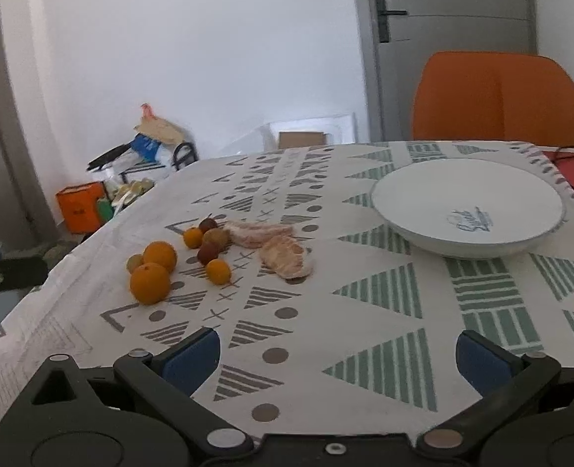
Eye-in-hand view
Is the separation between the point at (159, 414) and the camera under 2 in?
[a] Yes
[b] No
[b] No
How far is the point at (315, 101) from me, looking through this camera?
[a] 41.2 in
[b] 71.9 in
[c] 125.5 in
[b] 71.9 in
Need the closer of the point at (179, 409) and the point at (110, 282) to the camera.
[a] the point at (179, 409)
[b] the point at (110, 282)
[a] the point at (179, 409)
